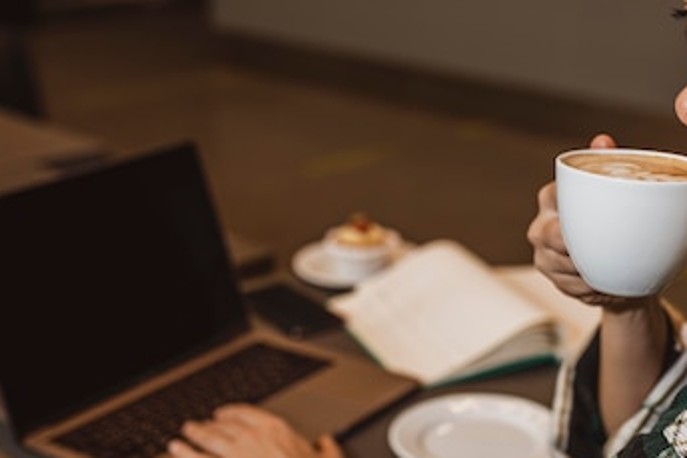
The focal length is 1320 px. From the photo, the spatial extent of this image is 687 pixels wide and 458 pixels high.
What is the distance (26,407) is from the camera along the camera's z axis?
46.4 inches

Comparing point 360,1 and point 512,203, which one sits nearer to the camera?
point 512,203

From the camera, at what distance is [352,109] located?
5.13m

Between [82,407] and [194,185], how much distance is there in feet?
0.90

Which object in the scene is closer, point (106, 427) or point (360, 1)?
point (106, 427)

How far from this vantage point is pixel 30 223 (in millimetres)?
1236

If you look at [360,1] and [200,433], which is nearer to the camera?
[200,433]

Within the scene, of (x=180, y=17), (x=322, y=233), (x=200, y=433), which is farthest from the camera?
(x=180, y=17)

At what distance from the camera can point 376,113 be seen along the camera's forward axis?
5060 mm

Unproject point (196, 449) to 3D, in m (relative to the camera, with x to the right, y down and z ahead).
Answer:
(-0.12, 0.18, 1.11)

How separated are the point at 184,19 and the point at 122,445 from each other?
6.07 m

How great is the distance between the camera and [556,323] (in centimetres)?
131

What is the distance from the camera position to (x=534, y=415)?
3.88 feet

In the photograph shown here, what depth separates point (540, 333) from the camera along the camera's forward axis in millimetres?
1303

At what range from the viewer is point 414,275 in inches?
57.2

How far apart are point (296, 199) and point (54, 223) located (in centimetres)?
270

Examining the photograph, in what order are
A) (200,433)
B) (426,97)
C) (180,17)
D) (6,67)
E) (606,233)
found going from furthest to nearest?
(180,17)
(426,97)
(6,67)
(200,433)
(606,233)

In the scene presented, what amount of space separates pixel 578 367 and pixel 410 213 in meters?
2.73

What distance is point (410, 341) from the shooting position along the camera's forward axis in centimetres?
135

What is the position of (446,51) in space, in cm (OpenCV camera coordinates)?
(38, -66, 494)

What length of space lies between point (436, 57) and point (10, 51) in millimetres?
2488

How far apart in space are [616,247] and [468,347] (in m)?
0.52

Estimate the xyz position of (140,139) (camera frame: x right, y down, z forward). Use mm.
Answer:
(-697, -309, 4625)
